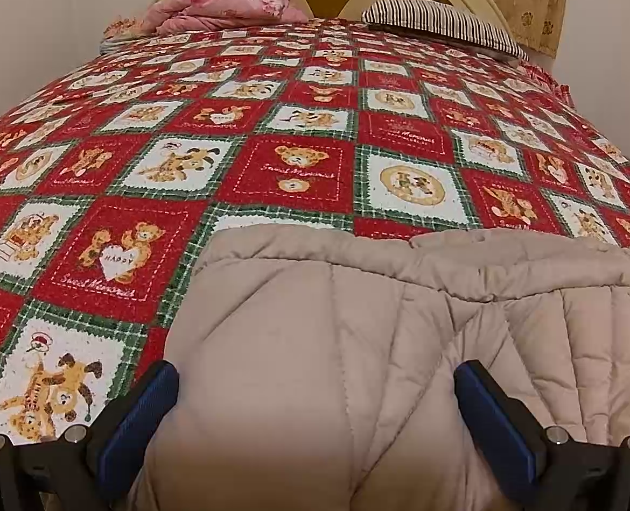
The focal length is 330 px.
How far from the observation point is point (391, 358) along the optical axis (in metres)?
0.102

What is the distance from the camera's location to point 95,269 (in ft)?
0.509

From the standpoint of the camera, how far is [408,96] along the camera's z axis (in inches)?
14.70

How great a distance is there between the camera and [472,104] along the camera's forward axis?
40.8 centimetres

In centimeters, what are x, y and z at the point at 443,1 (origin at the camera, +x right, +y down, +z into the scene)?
(55.2, -109.7, 103.0)

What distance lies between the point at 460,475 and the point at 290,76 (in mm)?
465

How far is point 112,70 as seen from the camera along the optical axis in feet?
1.748

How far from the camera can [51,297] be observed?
0.138 meters

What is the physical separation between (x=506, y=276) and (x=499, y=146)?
22.1cm

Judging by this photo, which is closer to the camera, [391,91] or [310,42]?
[391,91]

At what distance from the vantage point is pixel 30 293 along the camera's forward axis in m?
0.137

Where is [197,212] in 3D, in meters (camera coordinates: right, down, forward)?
(-0.072, -0.027, 0.193)

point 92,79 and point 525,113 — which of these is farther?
point 92,79

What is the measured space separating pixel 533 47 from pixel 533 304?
65.10 inches

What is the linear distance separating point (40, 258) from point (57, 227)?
0.094 ft

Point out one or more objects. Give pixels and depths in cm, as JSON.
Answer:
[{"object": "teddy-bear bedspread", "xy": [257, 139], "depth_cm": 25.7}]

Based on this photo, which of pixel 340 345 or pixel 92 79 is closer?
pixel 340 345

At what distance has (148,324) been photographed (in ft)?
0.451
